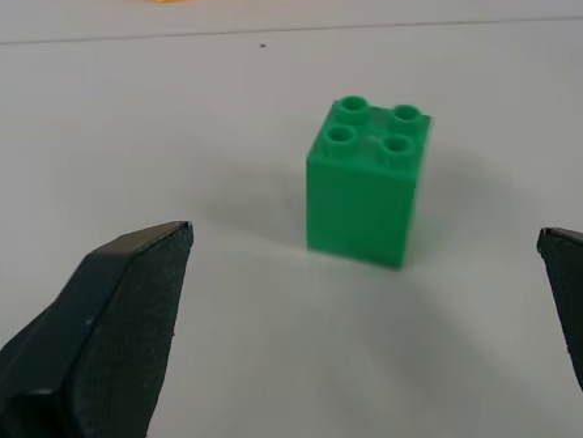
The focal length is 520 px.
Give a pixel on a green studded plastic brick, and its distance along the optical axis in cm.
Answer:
(364, 179), 14.7 cm

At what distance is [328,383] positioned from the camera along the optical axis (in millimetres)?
128

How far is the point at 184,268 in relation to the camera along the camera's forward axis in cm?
10.0

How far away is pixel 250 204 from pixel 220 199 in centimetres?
1.1

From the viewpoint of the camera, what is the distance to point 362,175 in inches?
5.77

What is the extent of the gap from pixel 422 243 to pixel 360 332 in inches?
1.66

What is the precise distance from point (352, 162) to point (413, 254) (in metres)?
0.04

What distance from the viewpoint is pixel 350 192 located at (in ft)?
0.50

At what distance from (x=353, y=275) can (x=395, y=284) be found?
0.043 feet

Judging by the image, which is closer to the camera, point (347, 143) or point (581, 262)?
point (581, 262)

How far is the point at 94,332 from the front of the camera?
0.06 m

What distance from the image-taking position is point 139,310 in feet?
0.25

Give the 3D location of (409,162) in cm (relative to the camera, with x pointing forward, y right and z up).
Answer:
(14.5, 3.4, 1.6)

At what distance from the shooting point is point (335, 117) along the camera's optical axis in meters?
0.16

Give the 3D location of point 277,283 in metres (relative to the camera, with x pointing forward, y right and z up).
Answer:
(0.157, -0.004, -0.019)

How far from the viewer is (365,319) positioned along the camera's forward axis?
0.475 ft

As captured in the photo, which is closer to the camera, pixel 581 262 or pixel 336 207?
pixel 581 262
